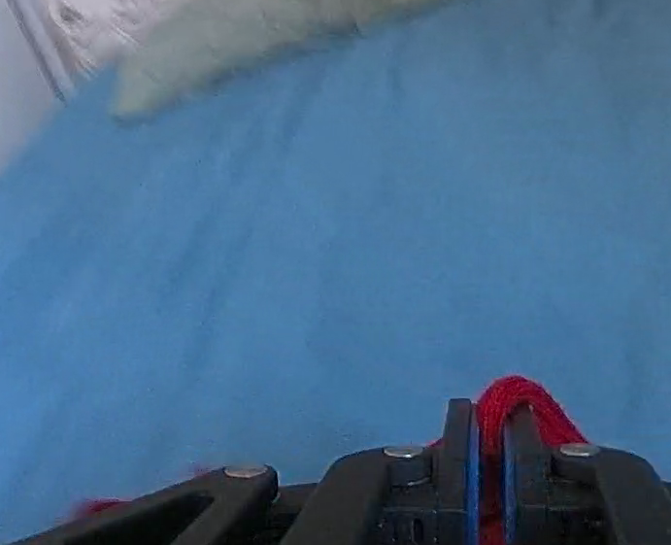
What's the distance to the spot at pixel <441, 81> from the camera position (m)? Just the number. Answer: 0.710
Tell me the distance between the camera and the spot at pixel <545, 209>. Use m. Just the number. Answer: 0.448
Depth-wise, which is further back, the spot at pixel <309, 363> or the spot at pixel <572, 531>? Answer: spot at pixel <309, 363>
